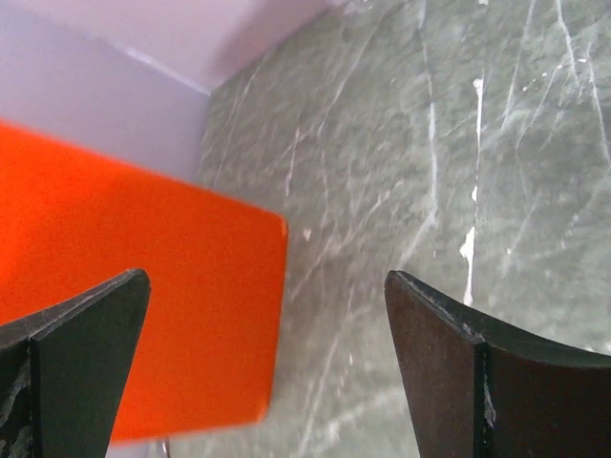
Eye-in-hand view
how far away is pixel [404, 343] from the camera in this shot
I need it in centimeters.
13.0 centimetres
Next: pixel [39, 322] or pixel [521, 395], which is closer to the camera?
pixel [521, 395]
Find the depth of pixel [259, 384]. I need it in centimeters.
41.5 centimetres
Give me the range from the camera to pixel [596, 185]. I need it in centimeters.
23.9 centimetres
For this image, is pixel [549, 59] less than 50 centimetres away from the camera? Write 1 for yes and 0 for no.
1
